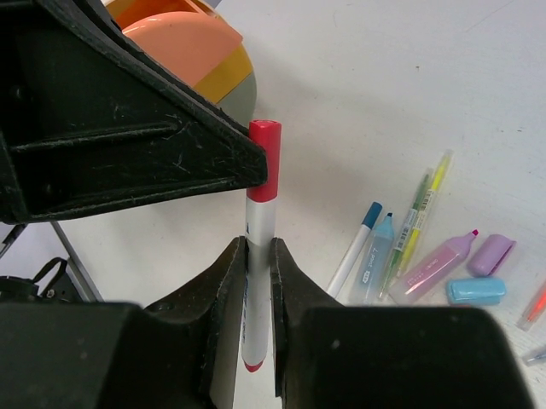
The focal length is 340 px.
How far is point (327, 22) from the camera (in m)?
0.549
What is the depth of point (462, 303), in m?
0.298
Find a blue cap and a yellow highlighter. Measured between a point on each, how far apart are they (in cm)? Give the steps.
Blue cap: pixel (376, 208), depth ≈ 37.5 cm
Yellow highlighter: pixel (427, 204), depth ≈ 35.0 cm
Difference in the image plane ≈ 4.7 cm
Depth difference = 37.5 − 35.0 = 2.5 cm
Total distance = √(difference in the image plane² + depth difference²) = √(4.7² + 2.5²) = 5.3 cm
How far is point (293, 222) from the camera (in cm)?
42.2
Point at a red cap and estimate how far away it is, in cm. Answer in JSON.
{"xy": [264, 132], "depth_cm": 12.3}
